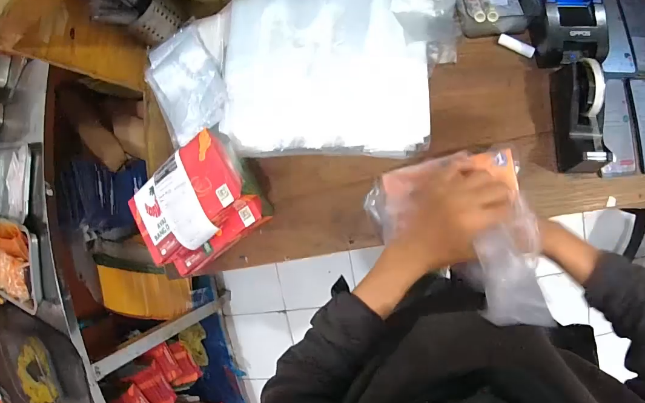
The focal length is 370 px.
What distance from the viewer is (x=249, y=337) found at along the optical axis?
5.052 ft

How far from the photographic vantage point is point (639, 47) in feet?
1.391

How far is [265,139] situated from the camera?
58.7 cm

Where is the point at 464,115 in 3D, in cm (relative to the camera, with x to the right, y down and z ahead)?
(20.8, -13.3, 52.3)

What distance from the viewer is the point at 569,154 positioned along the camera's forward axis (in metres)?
0.473

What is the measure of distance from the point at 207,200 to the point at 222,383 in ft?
4.065

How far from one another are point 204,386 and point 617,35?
176.2 centimetres

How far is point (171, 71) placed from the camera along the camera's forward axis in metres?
0.593

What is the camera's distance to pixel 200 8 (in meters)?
0.615

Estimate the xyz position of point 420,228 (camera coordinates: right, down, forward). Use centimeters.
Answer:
(9.8, 2.6, 36.3)

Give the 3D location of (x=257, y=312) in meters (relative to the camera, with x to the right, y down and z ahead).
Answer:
(-0.308, 0.482, 1.606)

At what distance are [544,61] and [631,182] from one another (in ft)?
0.807

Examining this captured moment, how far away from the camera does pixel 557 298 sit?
0.510m

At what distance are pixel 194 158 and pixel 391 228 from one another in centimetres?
28.2

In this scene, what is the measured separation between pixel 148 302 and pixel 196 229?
0.991 metres

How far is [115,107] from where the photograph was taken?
4.082 ft

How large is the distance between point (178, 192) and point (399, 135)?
322 millimetres

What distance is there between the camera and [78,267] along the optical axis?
1.426 metres
